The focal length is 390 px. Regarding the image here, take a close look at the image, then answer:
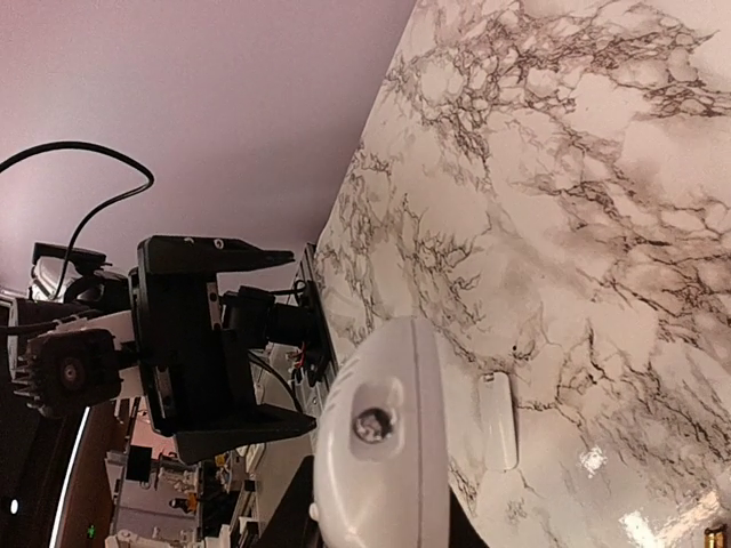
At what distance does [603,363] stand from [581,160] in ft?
0.39

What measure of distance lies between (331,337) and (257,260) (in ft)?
1.18

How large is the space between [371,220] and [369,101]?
279 mm

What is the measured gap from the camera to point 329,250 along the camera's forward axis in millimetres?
635

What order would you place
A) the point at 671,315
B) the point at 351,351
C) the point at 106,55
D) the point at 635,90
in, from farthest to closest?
the point at 106,55 → the point at 351,351 → the point at 635,90 → the point at 671,315

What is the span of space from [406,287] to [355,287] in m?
0.13

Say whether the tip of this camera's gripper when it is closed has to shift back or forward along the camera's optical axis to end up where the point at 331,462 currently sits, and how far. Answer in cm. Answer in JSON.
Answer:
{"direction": "back", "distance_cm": 4.5}

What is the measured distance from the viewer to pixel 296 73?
0.60 meters

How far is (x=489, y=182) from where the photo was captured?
0.29 m

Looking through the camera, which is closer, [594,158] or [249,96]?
[594,158]

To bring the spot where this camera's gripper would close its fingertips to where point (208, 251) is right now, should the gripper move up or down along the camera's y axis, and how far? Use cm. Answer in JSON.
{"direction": "up", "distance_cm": 6.1}

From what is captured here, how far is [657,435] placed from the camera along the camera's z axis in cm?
12.7

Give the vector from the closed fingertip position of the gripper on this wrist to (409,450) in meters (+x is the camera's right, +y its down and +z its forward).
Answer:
(0.005, -0.027, -0.045)

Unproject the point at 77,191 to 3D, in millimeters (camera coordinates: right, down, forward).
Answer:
(-525, -150, 601)

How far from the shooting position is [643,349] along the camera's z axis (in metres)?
0.15

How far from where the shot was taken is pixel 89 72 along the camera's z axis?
50.6cm

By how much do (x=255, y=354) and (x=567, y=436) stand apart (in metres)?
0.78

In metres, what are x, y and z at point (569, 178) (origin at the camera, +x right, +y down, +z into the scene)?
(0.129, -0.056, 0.211)

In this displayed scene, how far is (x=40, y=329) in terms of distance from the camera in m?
0.19

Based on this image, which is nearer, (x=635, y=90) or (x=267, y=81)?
(x=635, y=90)

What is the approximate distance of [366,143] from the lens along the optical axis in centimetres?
58.7

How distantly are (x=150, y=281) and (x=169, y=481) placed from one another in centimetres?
332.4

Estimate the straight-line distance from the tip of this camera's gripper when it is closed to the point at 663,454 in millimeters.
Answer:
136

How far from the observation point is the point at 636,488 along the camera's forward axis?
0.416 feet

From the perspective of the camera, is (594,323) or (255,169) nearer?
(594,323)

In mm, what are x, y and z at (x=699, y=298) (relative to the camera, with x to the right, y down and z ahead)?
(147, 12, 124)

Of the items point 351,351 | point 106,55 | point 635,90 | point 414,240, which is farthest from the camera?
point 106,55
